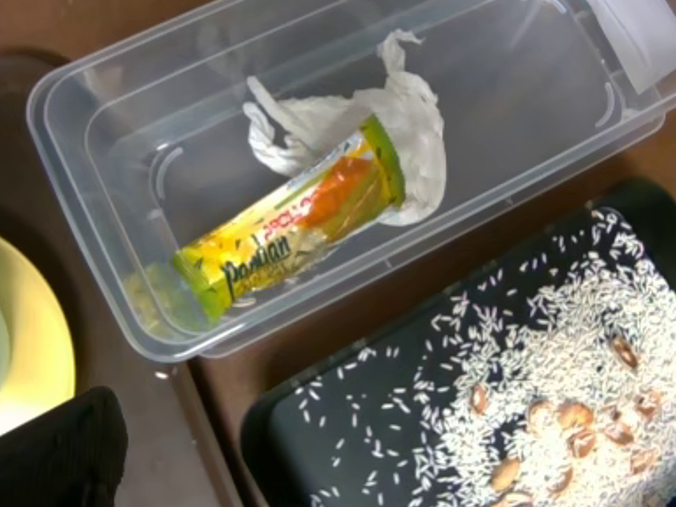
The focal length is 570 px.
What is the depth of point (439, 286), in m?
0.343
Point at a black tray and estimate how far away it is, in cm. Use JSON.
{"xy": [280, 448], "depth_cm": 31.5}
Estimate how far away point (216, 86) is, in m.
0.312
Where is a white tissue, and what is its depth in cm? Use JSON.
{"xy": [318, 121], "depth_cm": 31.9}
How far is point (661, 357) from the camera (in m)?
0.343
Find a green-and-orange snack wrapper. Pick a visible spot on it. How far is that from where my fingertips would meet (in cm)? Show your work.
Where the fingertips would meet: at (392, 436), depth ~ 9.5 cm
Green-and-orange snack wrapper: at (287, 230), depth ~ 30.7 cm
Forward = object depth - fingertip depth = 30.7 - 9.5 = 21.2 cm
Right of the fingertips ~ -5.7 cm
Down from the fingertips ~ -3.3 cm
Straight-line distance = sqrt(forward**2 + right**2 + down**2) = sqrt(21.2**2 + (-5.7)**2 + (-3.3)**2) = 22.2 cm
